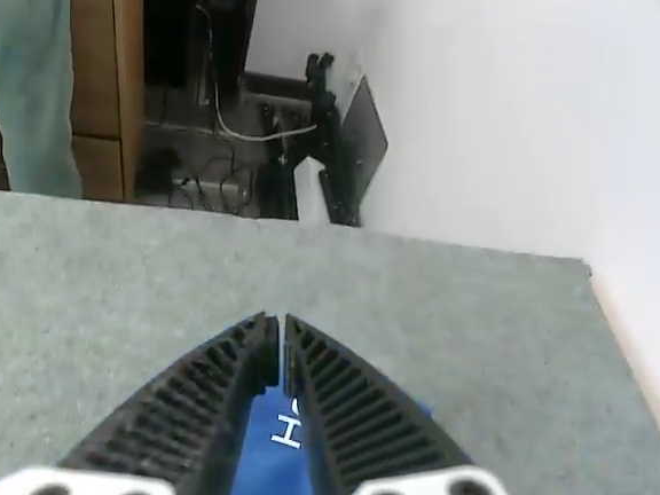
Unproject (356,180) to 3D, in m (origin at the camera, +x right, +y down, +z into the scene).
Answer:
(0.062, -0.155, 1.205)

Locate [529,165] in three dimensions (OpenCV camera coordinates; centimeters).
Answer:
(24.9, -10.2, 66.3)

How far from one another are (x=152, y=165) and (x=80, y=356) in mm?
1049

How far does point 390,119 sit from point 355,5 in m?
0.41

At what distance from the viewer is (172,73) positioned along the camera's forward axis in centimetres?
156.7

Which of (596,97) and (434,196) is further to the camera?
(434,196)

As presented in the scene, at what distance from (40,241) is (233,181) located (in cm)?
96.1

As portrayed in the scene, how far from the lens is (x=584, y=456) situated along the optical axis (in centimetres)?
42.4

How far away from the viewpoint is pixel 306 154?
1407mm

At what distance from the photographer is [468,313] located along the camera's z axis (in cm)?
47.9

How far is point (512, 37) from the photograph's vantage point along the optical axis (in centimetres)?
70.4

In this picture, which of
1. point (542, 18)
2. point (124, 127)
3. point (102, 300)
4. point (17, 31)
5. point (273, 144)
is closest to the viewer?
point (102, 300)

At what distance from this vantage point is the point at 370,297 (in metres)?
0.47

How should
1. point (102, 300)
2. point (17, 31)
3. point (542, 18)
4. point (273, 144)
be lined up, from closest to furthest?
point (102, 300)
point (542, 18)
point (17, 31)
point (273, 144)

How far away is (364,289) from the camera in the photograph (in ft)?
1.54

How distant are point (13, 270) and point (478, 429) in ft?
1.27

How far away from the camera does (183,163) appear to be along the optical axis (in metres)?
1.38

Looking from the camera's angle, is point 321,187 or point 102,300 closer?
point 102,300

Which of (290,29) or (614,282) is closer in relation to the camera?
(614,282)

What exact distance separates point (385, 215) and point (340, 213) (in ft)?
0.46

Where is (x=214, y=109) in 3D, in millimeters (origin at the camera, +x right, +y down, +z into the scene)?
(-340, -408, 1526)

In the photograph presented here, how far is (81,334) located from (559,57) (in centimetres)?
58.7

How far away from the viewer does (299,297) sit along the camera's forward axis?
44.8cm
